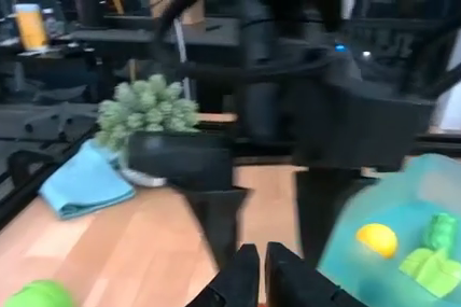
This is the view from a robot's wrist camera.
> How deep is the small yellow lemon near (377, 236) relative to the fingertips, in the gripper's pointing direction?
Around 23.0cm to go.
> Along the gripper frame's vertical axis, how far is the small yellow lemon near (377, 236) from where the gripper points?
Move the gripper 10.6cm down.
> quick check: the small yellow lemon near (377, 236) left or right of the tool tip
I'd say right.
